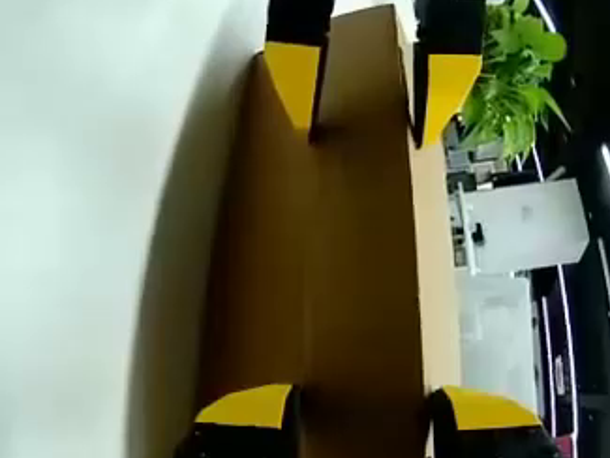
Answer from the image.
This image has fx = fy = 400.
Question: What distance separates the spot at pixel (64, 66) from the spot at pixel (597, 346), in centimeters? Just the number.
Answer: 588.7

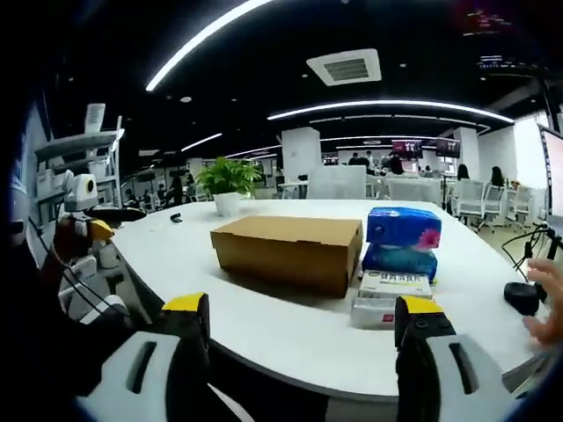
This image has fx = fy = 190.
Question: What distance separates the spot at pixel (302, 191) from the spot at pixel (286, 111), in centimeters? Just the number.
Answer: 206.4

